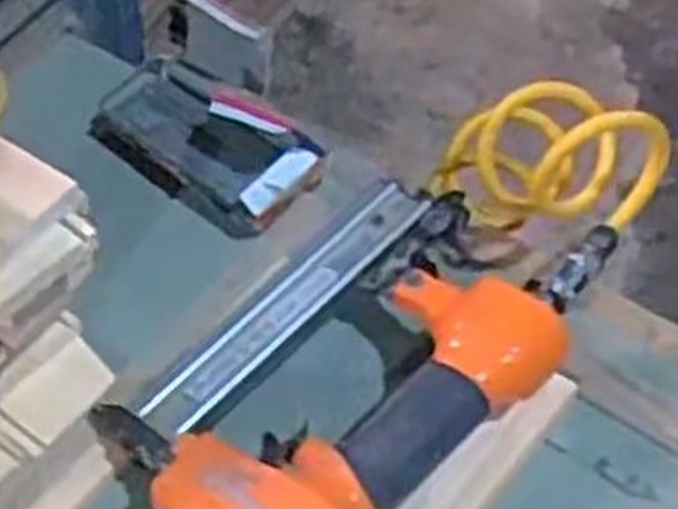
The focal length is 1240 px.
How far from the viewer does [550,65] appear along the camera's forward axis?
148.5 cm

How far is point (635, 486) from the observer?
1.989 ft

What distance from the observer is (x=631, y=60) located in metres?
1.46

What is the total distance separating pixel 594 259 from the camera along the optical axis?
0.62 m

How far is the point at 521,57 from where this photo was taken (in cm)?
148.4

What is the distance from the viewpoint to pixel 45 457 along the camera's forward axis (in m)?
0.59

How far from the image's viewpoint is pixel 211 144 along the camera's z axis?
719 millimetres

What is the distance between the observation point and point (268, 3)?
146.1 centimetres

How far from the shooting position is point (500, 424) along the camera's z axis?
58.8cm

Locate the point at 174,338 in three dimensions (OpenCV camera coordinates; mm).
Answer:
(-85, 43, 630)

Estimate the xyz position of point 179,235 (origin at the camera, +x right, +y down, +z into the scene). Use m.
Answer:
(-0.092, -0.011, 0.708)

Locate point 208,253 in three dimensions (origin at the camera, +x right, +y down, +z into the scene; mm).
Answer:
(-73, 0, 688)
